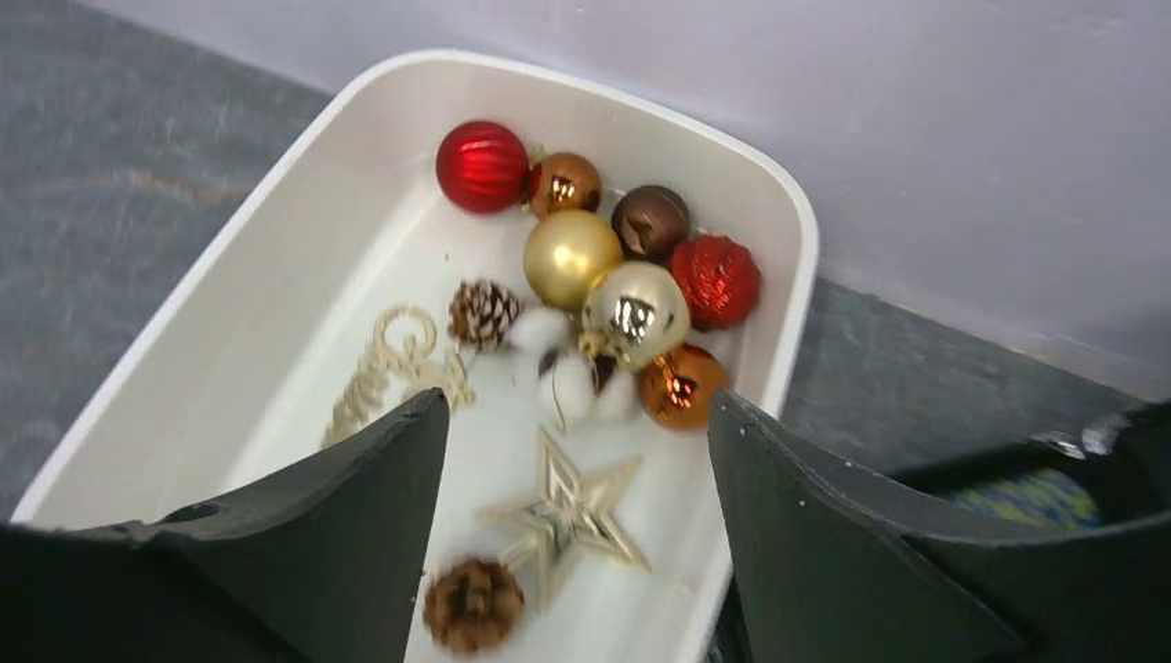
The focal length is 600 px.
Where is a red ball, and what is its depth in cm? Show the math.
Location: (481, 166)
Endpoints: (435, 167), (528, 167)
Size in pixels = 528 - 435 = 93 px
True size ≈ 5.5 cm
Depth = focal length · true size / size in pixels = 600 · 5.5 / 93 = 35.5 cm
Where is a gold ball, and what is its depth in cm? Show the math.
Location: (569, 254)
Endpoints: (535, 292), (602, 218)
Size in pixels = √((602 - 535)² + (292 - 218)²) = 100 px
True size ≈ 5.5 cm
Depth = focal length · true size / size in pixels = 600 · 5.5 / 100 = 33.0 cm
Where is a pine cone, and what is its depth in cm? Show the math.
Location: (474, 605)
Endpoints: (430, 631), (516, 581)
Size in pixels = √((516 - 430)² + (631 - 581)²) = 99 px
True size ≈ 4.4 cm
Depth = focal length · true size / size in pixels = 600 · 4.4 / 99 = 26.7 cm
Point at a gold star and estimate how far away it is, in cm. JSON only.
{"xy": [573, 515], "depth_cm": 31.3}
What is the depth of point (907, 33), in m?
0.246
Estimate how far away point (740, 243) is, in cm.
34.7
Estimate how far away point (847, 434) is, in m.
0.340
